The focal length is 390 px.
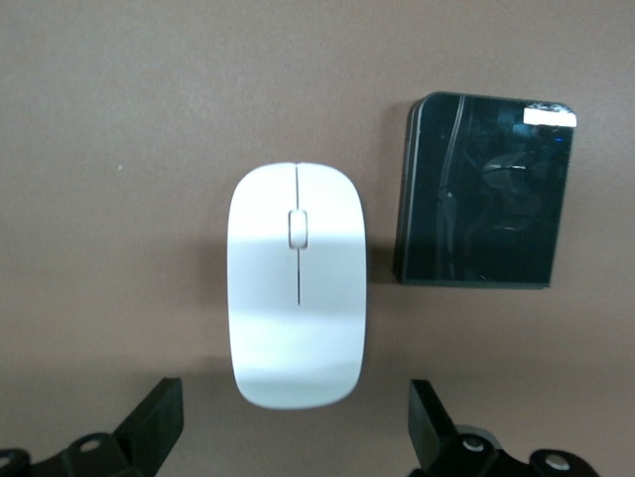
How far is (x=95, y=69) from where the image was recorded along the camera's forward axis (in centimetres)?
15.4

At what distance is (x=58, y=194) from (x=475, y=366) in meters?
0.212

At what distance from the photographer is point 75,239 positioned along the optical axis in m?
0.165

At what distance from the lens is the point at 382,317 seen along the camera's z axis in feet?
0.614

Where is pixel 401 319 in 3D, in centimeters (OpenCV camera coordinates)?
(4.0, 3.8, 18.9)

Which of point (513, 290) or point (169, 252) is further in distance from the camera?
point (513, 290)

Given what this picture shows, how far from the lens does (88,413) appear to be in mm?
179

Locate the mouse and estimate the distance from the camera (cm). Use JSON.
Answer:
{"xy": [296, 285], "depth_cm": 15.4}

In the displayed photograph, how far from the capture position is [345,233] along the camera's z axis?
0.155m

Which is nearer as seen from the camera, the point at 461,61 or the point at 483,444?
the point at 483,444

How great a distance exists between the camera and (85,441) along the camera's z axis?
0.344ft

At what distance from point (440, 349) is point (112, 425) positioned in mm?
164

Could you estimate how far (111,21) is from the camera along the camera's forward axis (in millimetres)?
151

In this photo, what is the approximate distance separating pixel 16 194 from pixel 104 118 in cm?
4.9

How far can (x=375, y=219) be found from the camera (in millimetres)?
178

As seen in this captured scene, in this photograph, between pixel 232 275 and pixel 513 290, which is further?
pixel 513 290

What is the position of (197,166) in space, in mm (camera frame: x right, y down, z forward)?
(-53, -33, 165)

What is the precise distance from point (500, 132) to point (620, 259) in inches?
4.02
